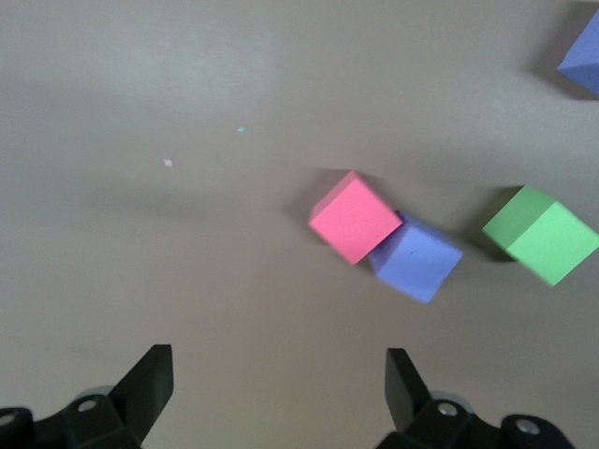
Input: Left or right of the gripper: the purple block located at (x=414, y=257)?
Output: Looks like right.
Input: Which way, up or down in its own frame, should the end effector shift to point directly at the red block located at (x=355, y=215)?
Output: To aim directly at the red block located at (x=355, y=215), the end effector must shift, in its own frame, up.
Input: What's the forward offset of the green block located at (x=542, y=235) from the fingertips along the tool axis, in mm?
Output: About 164 mm, forward only.
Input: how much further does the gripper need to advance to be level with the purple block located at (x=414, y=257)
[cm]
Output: 17.1 cm in the pointing direction.
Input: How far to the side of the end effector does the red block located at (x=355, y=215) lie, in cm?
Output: It's 5.8 cm to the right.
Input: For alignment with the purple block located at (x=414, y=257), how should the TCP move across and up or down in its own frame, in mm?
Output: The gripper should go 113 mm to the right and 21 mm up.
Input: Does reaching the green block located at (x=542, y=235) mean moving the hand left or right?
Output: Looks like right.
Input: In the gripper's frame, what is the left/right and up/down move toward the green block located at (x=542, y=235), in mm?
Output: In the gripper's frame, pointing the fingers straight at the green block located at (x=542, y=235) calls for a shift of 226 mm to the right and 42 mm up.
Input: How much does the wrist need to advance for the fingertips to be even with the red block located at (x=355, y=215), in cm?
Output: 17.0 cm from the fingertips.
